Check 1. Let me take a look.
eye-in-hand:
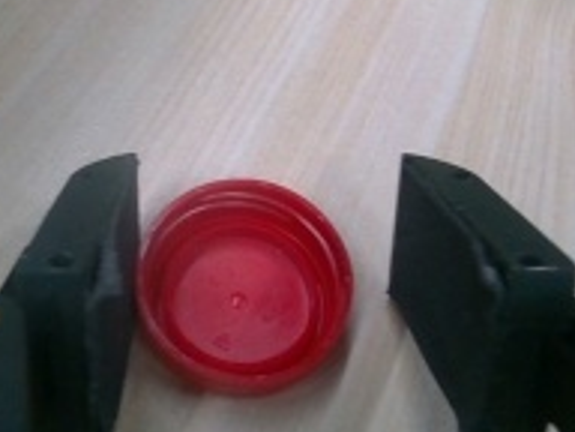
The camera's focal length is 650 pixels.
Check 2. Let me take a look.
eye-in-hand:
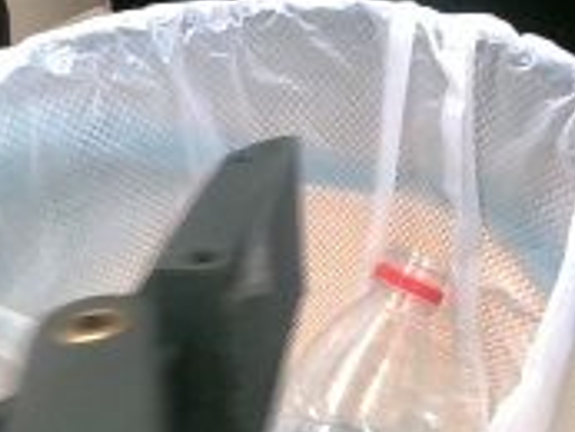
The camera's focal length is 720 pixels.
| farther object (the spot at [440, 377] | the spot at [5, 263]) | the spot at [440, 377] |
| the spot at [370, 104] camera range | 28 cm |
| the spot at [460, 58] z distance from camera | 25 cm |
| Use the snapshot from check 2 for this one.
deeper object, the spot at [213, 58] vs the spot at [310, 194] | the spot at [310, 194] |
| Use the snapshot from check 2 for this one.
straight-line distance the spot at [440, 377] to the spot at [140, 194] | 15 cm |
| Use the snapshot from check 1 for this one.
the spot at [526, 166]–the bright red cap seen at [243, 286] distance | 6 cm |
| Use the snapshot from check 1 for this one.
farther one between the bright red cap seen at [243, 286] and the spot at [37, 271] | the bright red cap seen at [243, 286] |
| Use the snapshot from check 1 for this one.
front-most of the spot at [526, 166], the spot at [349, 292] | the spot at [349, 292] |
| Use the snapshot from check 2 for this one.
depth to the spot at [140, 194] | 30 cm |
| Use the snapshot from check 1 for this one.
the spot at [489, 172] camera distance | 13 cm |
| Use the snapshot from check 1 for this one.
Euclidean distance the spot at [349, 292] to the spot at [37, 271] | 6 cm |
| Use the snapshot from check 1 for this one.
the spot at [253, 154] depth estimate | 12 cm |
